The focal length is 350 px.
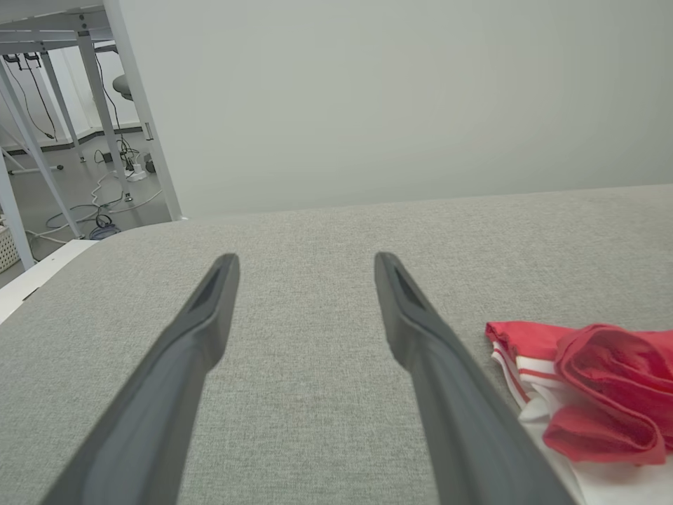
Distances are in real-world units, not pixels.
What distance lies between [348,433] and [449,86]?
60.9cm

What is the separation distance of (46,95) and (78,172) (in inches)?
24.08

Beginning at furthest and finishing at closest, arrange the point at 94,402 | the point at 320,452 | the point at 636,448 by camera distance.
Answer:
the point at 94,402, the point at 320,452, the point at 636,448

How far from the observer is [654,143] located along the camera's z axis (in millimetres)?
694

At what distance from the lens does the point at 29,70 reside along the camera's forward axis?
1.826 metres

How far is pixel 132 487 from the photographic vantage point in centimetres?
4.8

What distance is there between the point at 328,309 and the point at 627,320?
0.738ft

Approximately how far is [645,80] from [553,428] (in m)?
0.729

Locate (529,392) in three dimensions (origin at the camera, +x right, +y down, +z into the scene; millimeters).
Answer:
(113, 82, 215)

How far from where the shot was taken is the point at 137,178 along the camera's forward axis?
183.8 centimetres

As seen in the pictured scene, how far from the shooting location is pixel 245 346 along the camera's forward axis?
26.8 cm

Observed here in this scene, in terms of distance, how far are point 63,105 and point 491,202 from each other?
273.7cm

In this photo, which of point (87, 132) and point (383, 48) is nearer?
point (383, 48)

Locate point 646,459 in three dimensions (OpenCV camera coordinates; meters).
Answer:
(0.137, 0.091, 0.162)

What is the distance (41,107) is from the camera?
2.031 metres

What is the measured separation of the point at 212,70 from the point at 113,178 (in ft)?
5.546

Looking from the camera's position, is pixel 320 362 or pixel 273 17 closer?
pixel 320 362

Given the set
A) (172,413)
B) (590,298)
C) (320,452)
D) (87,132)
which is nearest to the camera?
(172,413)

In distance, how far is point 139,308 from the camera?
31.4 cm

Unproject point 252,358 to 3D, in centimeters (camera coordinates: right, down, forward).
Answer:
(-6.4, 8.2, 25.8)

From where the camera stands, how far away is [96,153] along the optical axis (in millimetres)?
2311

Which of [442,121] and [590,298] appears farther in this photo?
[442,121]

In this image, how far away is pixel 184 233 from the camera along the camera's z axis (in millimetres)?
448
